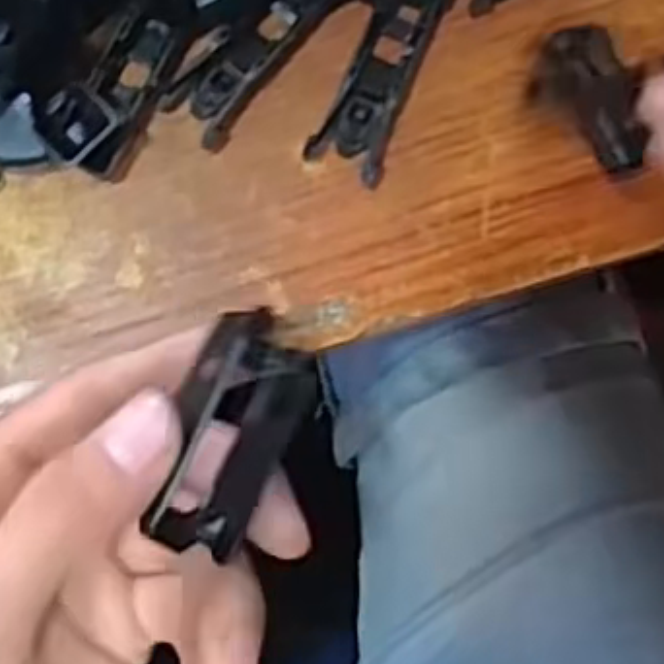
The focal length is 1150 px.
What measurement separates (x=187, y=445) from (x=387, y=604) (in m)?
0.258

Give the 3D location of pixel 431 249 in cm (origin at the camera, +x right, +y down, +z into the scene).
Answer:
(2.6, -2.3, 31.2)

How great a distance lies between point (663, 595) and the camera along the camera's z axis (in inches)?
16.73

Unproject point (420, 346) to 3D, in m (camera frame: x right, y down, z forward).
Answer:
(0.032, 0.004, 0.442)

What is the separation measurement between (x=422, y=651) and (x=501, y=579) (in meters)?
0.042

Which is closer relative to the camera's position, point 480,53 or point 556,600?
point 480,53

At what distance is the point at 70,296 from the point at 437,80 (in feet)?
0.383

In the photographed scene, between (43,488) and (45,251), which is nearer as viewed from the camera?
(43,488)

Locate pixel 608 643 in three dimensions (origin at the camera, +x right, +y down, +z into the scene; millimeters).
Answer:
(92, 103, 420)

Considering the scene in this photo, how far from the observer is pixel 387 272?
311 mm

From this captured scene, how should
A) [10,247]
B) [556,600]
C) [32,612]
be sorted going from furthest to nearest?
[556,600], [10,247], [32,612]

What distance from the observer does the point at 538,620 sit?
424mm

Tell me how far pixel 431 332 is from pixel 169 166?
0.160 metres

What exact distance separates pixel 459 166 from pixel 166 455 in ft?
0.436

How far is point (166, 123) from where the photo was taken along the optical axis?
30.8 cm

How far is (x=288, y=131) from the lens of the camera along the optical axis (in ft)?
1.025

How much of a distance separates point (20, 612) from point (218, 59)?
0.157m

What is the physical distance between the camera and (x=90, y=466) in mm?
221

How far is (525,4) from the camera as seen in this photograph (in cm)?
32.1

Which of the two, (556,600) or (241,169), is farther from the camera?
(556,600)

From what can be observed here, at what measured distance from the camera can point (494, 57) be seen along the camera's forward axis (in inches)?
12.49

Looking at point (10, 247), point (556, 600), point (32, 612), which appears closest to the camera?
point (32, 612)

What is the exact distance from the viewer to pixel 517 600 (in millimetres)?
426
